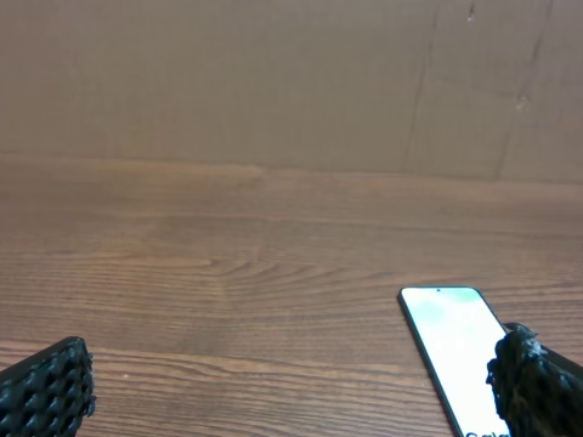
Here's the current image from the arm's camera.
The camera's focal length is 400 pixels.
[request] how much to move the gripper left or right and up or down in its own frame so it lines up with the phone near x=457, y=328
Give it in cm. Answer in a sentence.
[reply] It's 14.5 cm to the right and 15.1 cm down in the gripper's frame.
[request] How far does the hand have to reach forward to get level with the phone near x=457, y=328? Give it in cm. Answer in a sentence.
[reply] Moving straight along its axis, the tool tip reaches the level of the phone near x=457, y=328 after 18.0 cm.
